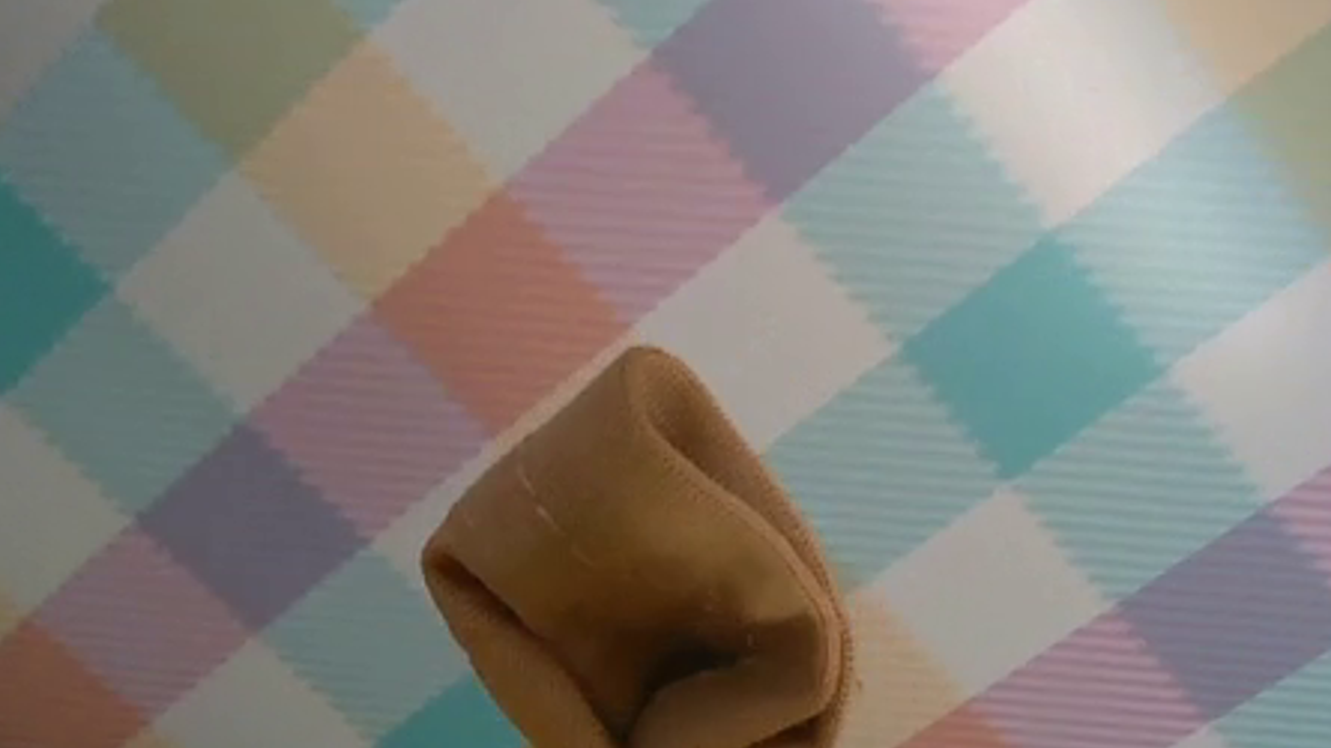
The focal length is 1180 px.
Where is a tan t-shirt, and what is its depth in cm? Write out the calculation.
Position in the image: (641, 584)
Edges: (509, 717), (791, 505)
Span in pixels = sqrt((791 - 509)^2 + (717 - 505)^2) = 353 px
Real span: about 2.4 cm
Distance = focal length * real span / span in pixels = 1180 * 2.4 / 353 = 8.0 cm
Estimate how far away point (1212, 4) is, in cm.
48.2
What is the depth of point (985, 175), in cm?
51.2
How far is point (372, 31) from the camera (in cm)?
50.9
